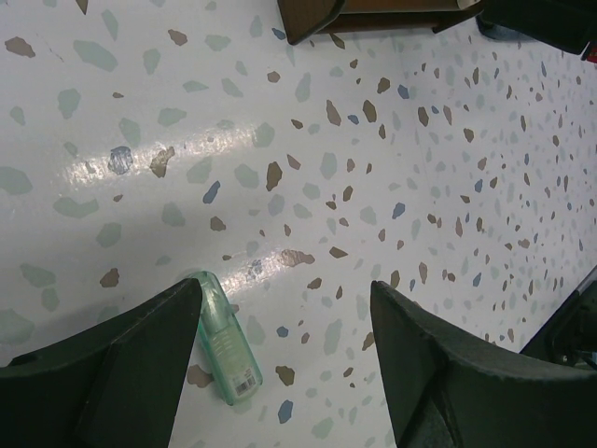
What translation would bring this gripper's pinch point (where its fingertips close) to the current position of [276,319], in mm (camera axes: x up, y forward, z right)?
(-40, 104, -11)

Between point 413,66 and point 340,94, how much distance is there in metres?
0.100

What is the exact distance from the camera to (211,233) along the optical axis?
22.6 cm

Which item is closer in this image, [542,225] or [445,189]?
[445,189]

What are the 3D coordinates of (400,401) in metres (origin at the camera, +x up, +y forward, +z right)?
(-0.050, 0.104, 0.028)

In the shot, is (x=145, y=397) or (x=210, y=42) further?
(x=210, y=42)

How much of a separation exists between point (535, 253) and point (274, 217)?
15.70 inches

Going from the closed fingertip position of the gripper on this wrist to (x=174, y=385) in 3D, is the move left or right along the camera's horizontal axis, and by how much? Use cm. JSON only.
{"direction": "left", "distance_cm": 3.4}

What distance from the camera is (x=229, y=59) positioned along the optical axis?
0.233 metres

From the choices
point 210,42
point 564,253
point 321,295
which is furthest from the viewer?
point 564,253

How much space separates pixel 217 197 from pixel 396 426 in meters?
0.165

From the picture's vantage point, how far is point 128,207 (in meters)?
0.199

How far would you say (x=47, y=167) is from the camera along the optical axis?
0.583ft

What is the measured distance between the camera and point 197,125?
0.725ft

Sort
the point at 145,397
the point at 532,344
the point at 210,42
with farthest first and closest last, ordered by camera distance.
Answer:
the point at 532,344, the point at 210,42, the point at 145,397

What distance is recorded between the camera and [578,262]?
1.836ft

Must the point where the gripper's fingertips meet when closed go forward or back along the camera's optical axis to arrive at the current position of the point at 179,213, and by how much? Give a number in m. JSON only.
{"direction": "forward", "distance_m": 0.066}

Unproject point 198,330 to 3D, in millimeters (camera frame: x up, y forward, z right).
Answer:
(-62, 215, -63)

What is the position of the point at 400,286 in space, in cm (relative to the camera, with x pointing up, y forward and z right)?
(-5.3, 32.4, 8.6)

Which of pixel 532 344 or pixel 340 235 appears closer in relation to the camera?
pixel 340 235

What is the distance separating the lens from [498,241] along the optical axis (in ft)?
1.383

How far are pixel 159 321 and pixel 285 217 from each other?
15.9cm

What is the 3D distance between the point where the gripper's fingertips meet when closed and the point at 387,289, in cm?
4.3

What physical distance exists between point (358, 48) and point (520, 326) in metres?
0.387

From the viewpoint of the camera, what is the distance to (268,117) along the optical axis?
0.249m

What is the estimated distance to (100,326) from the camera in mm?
93

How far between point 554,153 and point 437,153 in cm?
27.7
